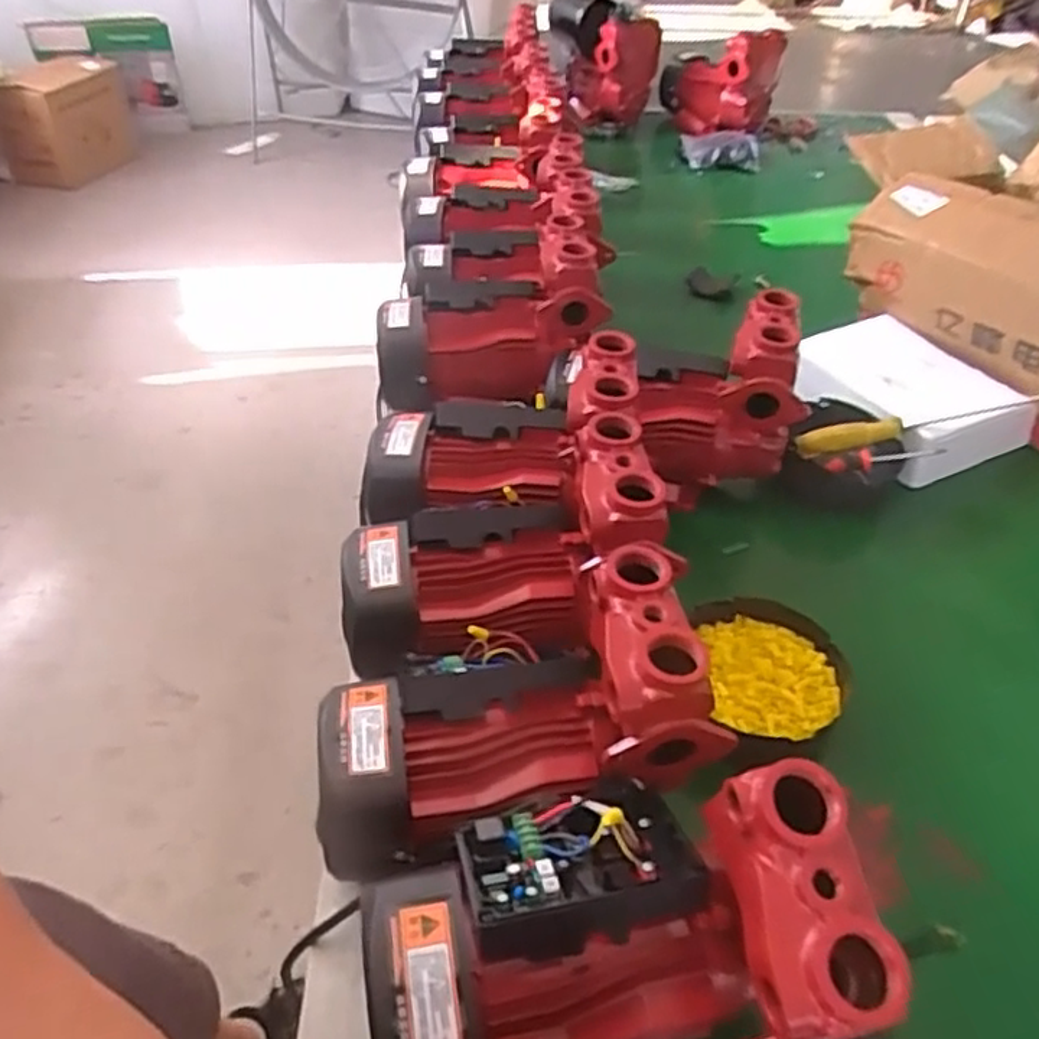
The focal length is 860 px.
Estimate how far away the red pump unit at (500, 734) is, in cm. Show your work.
Opposite edges: (318, 773), (705, 650)
Physical span ≈ 26.5 cm
Span in pixels = √((705 - 318)² + (773 - 650)²) = 406 px
Depth = focal length × physical span / span in pixels = 860 × 26.5 / 406 = 56.1 cm
